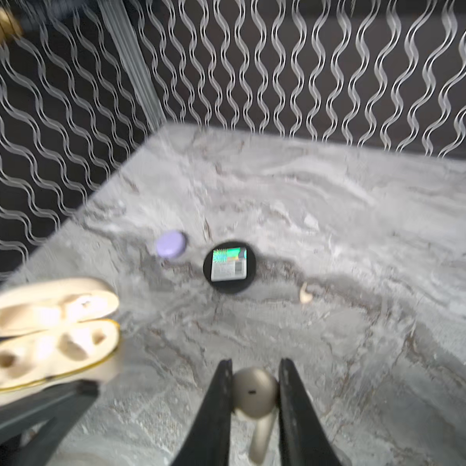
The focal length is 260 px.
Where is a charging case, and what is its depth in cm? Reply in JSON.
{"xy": [63, 345], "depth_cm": 11.7}
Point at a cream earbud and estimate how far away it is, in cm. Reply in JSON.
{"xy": [254, 384], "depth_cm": 8.2}
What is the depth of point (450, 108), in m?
0.505
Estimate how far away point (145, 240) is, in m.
0.474
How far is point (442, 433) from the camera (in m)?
0.274
